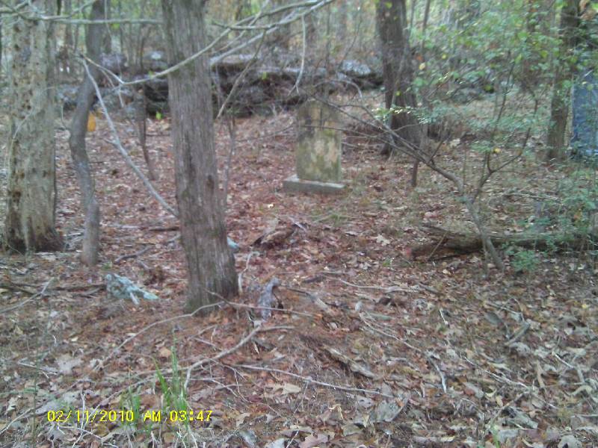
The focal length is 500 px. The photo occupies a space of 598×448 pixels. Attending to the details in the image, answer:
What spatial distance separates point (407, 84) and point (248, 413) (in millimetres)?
7258

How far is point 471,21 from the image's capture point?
7082 mm

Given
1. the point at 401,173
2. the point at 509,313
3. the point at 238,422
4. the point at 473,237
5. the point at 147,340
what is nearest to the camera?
the point at 238,422

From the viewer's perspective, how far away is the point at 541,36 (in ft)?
17.8

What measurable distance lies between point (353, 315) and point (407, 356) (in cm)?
63

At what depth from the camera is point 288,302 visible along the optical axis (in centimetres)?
443

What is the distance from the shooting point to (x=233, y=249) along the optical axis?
614 centimetres

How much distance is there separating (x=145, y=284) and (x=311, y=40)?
331 inches

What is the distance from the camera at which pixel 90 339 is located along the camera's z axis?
3967mm

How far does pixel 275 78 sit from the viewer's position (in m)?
12.7

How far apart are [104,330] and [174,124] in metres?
1.83

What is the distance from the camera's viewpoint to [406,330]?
14.7 feet

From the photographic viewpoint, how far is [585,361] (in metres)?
4.24

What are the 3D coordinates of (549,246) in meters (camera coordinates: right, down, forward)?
(2.78, 0.25, 5.50)

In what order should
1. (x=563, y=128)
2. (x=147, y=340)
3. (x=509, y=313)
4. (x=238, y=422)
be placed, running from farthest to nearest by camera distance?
(x=563, y=128)
(x=509, y=313)
(x=147, y=340)
(x=238, y=422)

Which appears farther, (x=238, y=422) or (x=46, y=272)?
(x=46, y=272)

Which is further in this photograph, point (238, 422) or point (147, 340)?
point (147, 340)

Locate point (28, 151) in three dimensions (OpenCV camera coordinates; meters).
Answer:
(-2.94, -0.78, 5.38)

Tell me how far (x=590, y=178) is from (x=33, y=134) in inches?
238

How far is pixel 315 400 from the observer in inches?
134

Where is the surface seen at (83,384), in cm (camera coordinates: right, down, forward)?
(-146, 109, 336)

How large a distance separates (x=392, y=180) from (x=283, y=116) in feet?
15.5

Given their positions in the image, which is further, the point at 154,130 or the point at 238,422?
the point at 154,130
